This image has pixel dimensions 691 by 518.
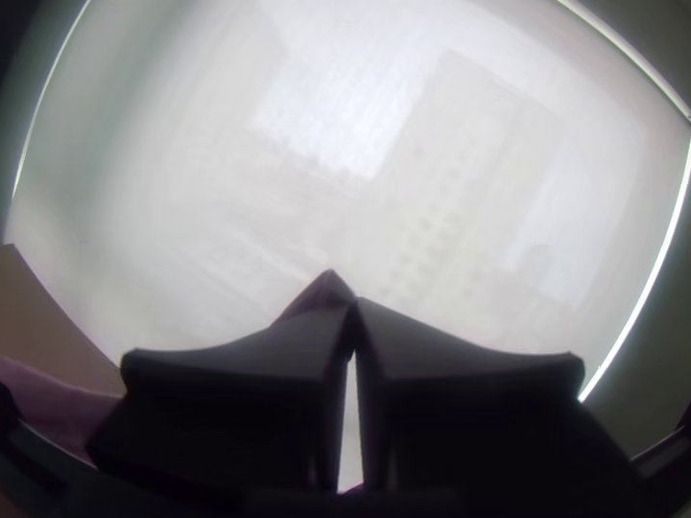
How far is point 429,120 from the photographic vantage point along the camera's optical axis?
563 millimetres

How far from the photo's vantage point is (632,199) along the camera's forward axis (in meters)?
0.536

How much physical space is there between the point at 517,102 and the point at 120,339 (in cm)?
110.6

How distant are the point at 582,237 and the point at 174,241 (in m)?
0.885

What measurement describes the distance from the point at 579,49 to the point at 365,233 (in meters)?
0.648

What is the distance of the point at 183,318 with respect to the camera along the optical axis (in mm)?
689

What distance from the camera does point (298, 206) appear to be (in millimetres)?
619

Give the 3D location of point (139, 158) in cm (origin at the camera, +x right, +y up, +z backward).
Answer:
(-48.6, 21.9, -63.7)

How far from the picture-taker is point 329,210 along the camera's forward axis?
2.018ft

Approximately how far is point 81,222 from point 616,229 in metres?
1.340

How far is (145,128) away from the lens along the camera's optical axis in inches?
24.54

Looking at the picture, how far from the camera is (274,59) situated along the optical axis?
0.570 m

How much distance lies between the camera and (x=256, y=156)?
24.02 inches

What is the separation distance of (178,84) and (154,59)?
124 millimetres

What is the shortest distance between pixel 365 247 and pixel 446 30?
47.3 centimetres

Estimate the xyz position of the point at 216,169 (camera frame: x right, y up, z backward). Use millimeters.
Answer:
(-267, 178, -623)

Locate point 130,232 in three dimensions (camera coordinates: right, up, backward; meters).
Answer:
(-0.518, 0.048, -0.670)

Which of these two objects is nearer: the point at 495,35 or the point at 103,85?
the point at 495,35

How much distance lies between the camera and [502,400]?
3.9cm

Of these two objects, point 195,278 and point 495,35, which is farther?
point 195,278
